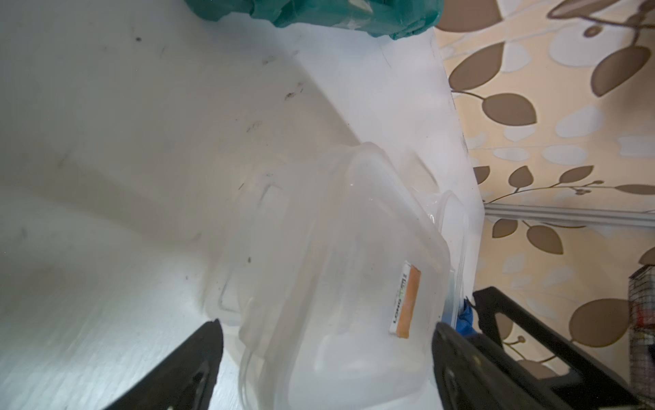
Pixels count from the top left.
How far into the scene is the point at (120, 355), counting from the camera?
Roughly 10.5 centimetres from the viewpoint.
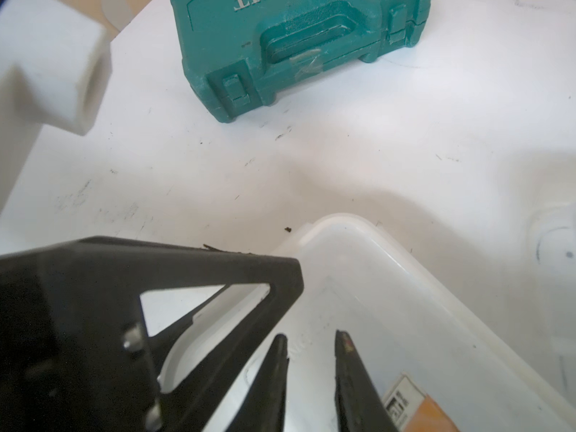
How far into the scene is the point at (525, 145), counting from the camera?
Roughly 19.2 centimetres from the viewpoint.
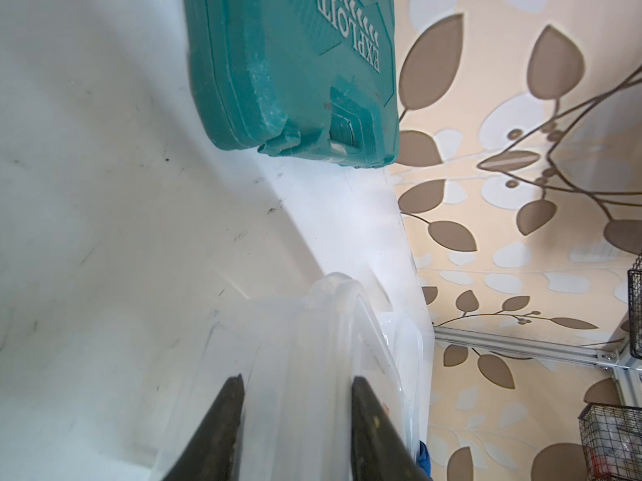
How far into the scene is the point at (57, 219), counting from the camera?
Roughly 9.4 centimetres from the viewpoint.
